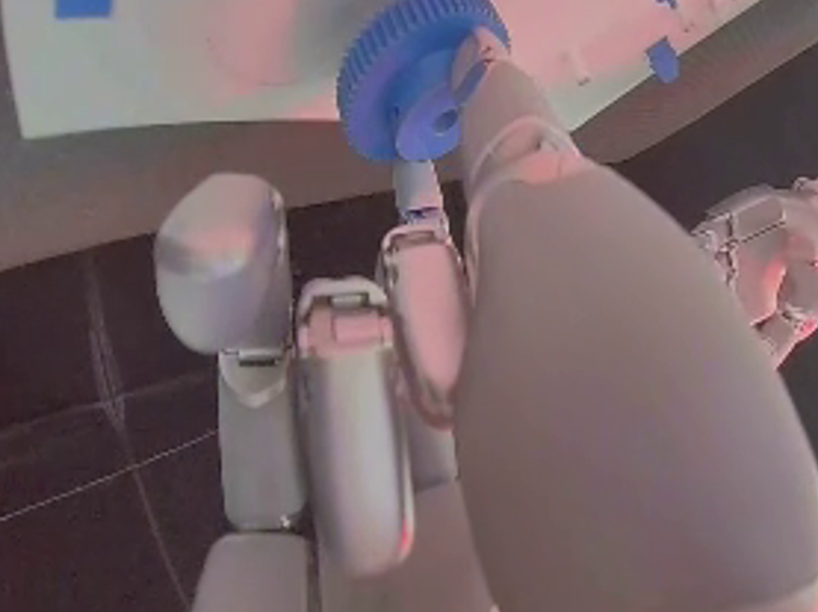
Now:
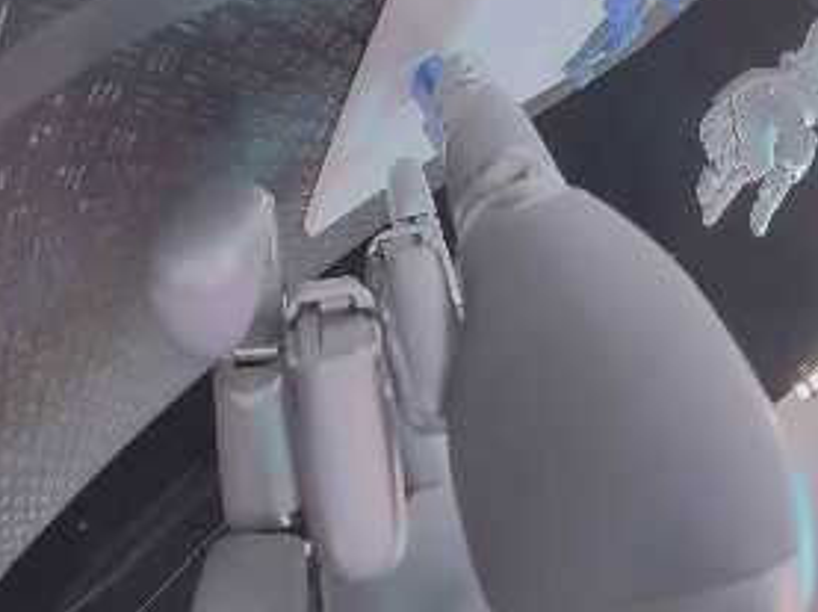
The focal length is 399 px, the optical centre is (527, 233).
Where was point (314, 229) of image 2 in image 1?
[47, 127]
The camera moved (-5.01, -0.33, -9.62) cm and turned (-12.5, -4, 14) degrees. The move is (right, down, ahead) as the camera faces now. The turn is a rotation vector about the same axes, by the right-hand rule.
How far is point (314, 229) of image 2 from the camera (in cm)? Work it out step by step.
Match in image 1: (47, 127)
Lens distortion: too large to triangulate
Depth ≈ 17.0 cm
